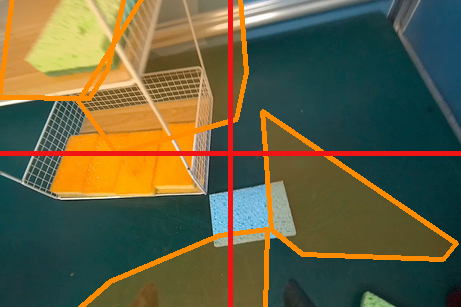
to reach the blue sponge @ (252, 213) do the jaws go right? Yes
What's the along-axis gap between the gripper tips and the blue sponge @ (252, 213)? About 0.221 m
